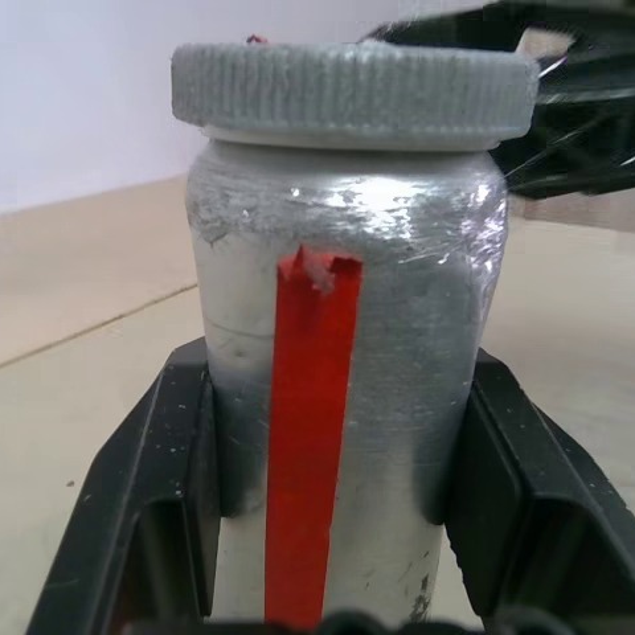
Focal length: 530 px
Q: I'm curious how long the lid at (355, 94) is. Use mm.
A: approx. 44 millimetres
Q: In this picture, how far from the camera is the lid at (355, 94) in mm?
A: approx. 55 millimetres
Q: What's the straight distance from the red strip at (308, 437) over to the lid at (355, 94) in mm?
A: approx. 39 millimetres
